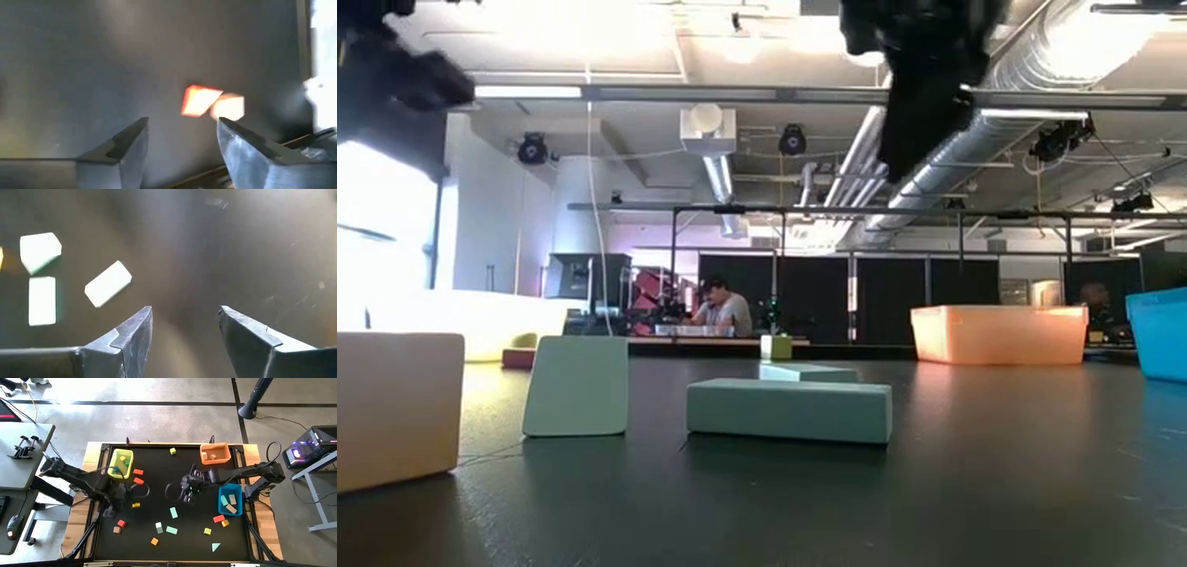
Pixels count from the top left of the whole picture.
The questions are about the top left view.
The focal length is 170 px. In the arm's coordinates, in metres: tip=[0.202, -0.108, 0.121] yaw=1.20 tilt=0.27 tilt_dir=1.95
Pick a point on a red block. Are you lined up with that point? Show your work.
Red block: pixel (197, 100)
Spot straight below the gripper: (158, 94)
Offset right in the image ≈ 0.052 m
Offset up in the image ≈ -0.010 m
Image right, in the arm's axes = (cos(yaw), sin(yaw)) = (cos(1.20), sin(1.20)) = (0.362, 0.932)
Image up, in the arm's axes = (-sin(yaw), cos(yaw)) = (-0.932, 0.362)
Move = offset right × image right + offset up × image up = 0.052 × (0.362, 0.932) + (-0.010) × (-0.932, 0.362) = (0.028, 0.045) m
New position = tip + move = (0.202, -0.108) + (0.028, 0.045) = (0.230, -0.063) m
Distance to move = √(0.028² + 0.045²) = 0.053 m
Lined up (within 0.02 m)? 0.053 ≥ 0.02, so no
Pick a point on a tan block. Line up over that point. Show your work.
Tan block: pixel (230, 106)
Spot straight below the gripper: (158, 94)
Offset right in the image ≈ 0.095 m
Offset up in the image ≈ -0.017 m
Image right, in the arm's axes = (cos(yaw), sin(yaw)) = (cos(1.20), sin(1.20)) = (0.362, 0.932)
Image up, in the arm's axes = (-sin(yaw), cos(yaw)) = (-0.932, 0.362)
Move = offset right × image right + offset up × image up = 0.095 × (0.362, 0.932) + (-0.017) × (-0.932, 0.362) = (0.050, 0.082) m
New position = tip + move = (0.202, -0.108) + (0.050, 0.082) = (0.252, -0.026) m
Distance to move = √(0.050² + 0.082²) = 0.096 m
Lined up already (within 0.02 m)? 0.096 ≥ 0.02, so no
